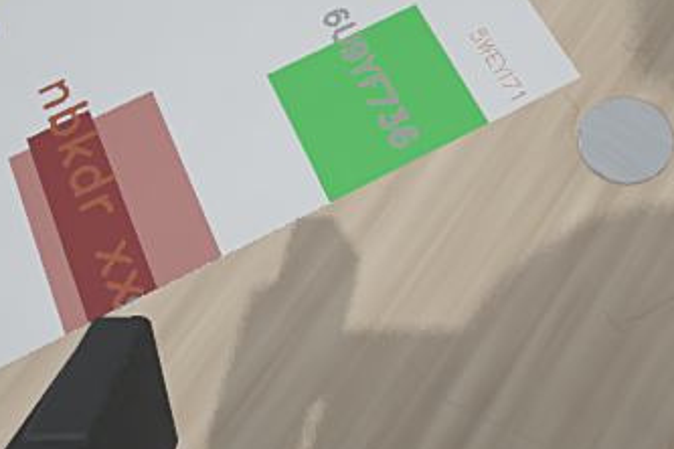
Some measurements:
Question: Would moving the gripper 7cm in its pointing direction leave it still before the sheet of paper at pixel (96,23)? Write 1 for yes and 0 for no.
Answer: 1

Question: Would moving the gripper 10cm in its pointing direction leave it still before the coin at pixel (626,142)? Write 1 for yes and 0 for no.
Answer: 0

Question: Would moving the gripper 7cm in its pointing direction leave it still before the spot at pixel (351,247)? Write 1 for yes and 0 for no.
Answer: 0

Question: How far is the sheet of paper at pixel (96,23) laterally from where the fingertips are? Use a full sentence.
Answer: The left-right offset of the sheet of paper at pixel (96,23) with respect to the end effector is 3.1in left.

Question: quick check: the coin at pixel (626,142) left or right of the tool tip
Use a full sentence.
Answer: The coin at pixel (626,142) is positioned to the gripper's right.

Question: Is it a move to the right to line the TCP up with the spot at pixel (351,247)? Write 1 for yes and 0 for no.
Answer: 0

